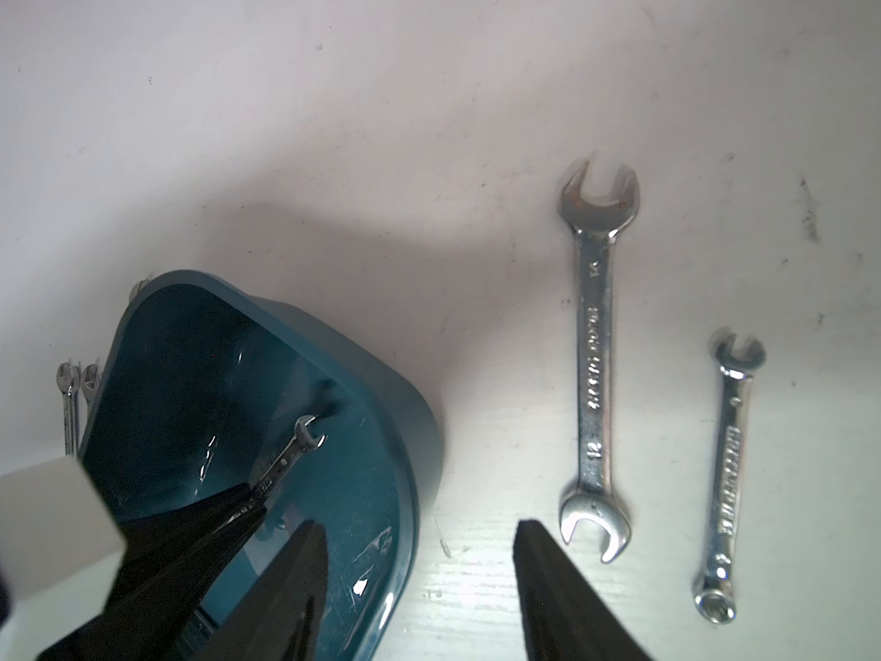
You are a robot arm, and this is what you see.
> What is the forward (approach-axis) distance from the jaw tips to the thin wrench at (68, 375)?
About 18.7 centimetres along the axis.
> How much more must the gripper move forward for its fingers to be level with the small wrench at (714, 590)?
2.1 centimetres.
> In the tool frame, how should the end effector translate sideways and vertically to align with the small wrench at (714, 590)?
You'd move 11.1 centimetres to the right and 5.7 centimetres down.
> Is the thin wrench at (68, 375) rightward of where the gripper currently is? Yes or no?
No.
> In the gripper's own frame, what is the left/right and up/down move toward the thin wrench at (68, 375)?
To line the gripper up with the thin wrench at (68, 375) in its own frame, it should move 28.6 centimetres to the left and 7.9 centimetres down.
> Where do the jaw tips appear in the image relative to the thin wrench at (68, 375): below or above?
The jaw tips appear below the thin wrench at (68, 375) in the image.
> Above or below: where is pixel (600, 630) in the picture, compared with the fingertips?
Pixel (600, 630) appears below the fingertips in the picture.
